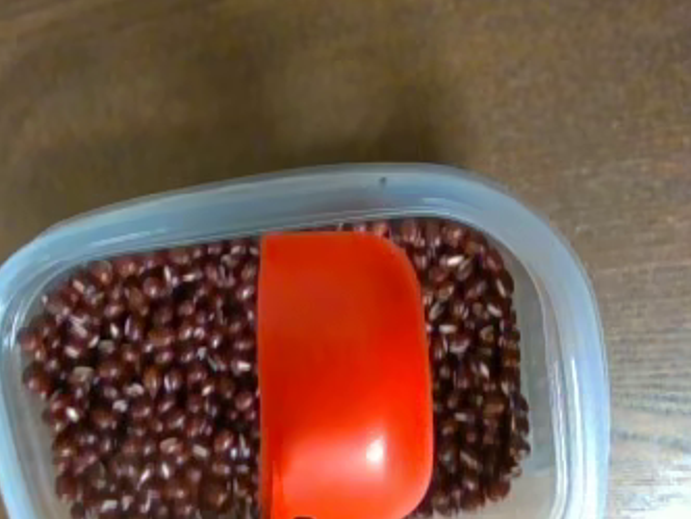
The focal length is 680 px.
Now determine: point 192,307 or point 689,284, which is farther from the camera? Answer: Point 689,284
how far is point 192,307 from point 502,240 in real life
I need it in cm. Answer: 9 centimetres
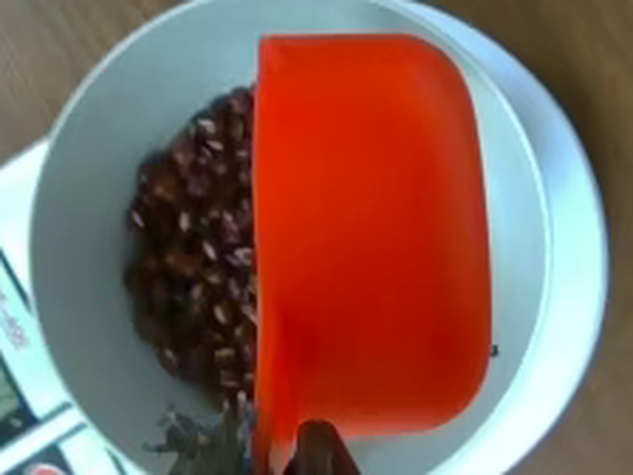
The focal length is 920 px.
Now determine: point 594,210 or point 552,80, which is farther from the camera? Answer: Point 552,80
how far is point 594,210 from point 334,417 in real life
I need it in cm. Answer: 16 centimetres
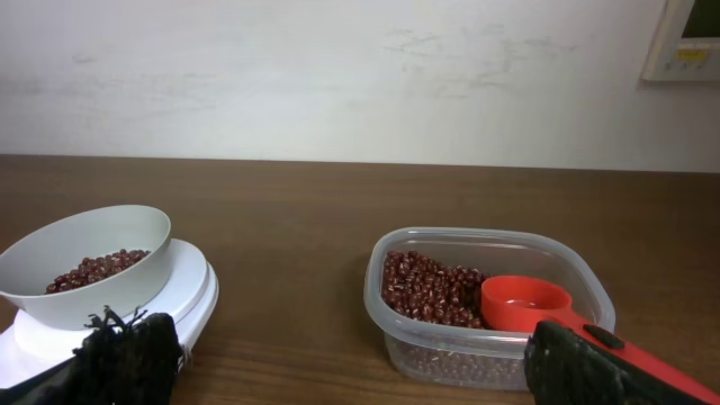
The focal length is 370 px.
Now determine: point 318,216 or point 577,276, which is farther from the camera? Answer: Point 318,216
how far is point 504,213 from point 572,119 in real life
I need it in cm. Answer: 21 centimetres
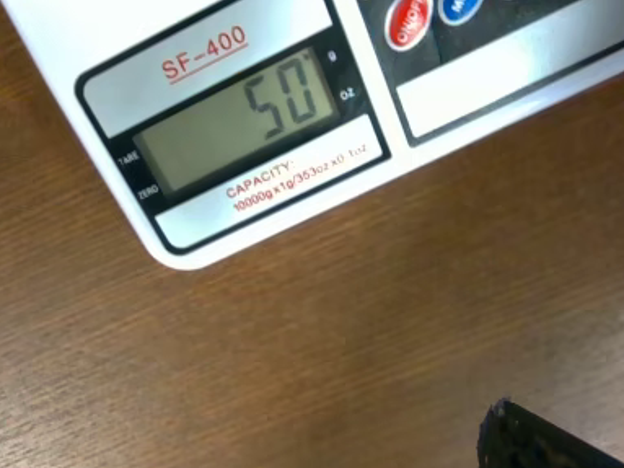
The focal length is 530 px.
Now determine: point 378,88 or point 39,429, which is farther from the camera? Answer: Point 39,429
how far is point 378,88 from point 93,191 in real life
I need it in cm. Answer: 9 centimetres
